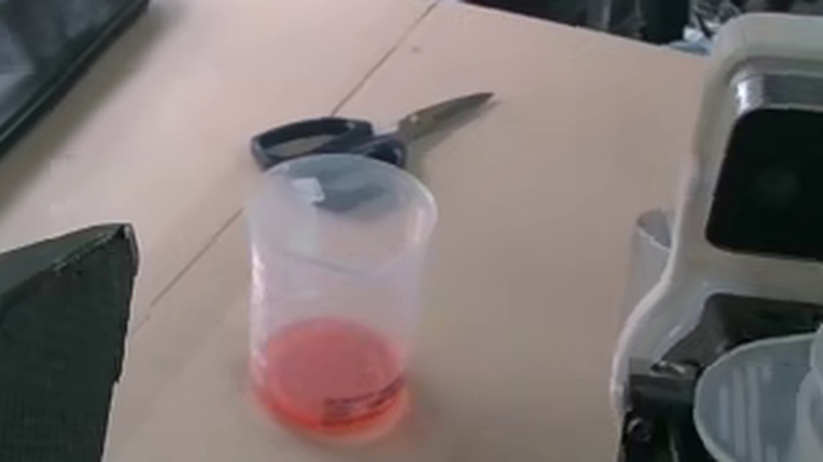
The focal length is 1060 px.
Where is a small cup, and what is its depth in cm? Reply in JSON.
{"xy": [338, 224], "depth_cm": 39.4}
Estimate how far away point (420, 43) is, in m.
0.727
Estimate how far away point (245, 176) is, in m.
0.557
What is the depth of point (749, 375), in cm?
17.5
